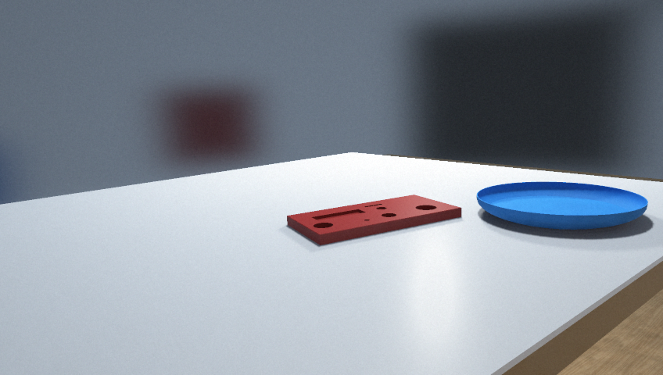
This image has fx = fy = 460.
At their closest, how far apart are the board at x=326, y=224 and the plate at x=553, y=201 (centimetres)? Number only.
2

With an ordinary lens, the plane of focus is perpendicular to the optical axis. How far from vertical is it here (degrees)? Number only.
11

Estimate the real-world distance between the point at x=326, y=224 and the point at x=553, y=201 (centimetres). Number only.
27

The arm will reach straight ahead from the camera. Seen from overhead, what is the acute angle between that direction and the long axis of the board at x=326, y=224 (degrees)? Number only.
64

